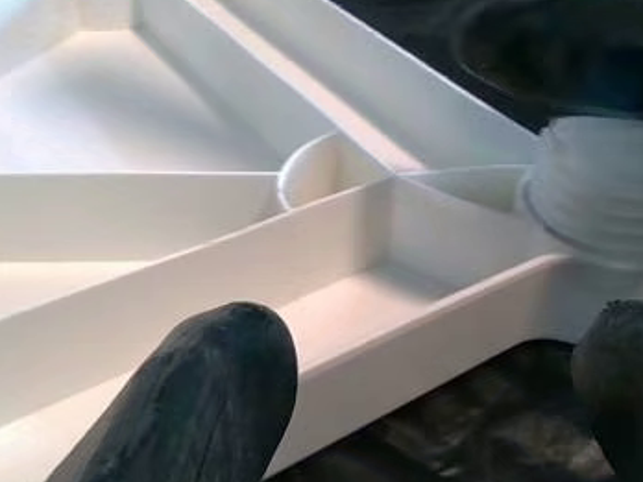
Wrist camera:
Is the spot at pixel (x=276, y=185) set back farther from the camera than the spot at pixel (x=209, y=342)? Yes
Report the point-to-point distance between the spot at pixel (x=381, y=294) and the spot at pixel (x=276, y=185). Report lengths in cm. ~4.1 centimetres
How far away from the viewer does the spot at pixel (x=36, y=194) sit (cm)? ~20.5 centimetres
